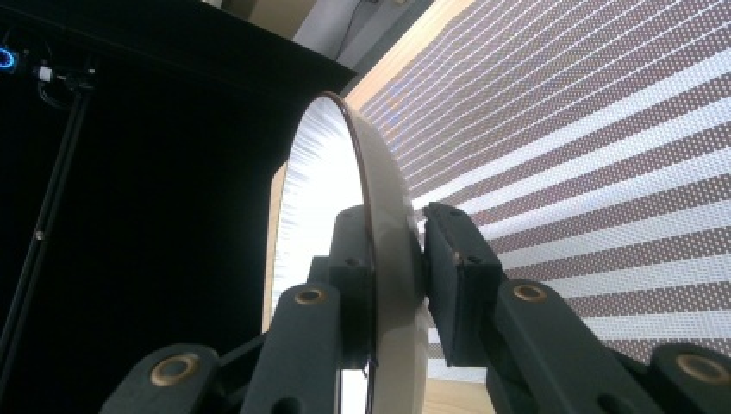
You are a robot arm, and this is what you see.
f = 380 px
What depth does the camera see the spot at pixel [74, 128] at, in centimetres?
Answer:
119.6
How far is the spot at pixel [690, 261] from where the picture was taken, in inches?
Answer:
6.7
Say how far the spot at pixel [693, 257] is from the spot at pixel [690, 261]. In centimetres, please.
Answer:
0.2
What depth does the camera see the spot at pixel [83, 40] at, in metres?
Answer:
1.208
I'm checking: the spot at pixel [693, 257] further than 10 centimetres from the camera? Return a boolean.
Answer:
True
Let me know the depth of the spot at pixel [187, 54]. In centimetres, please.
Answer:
131.7
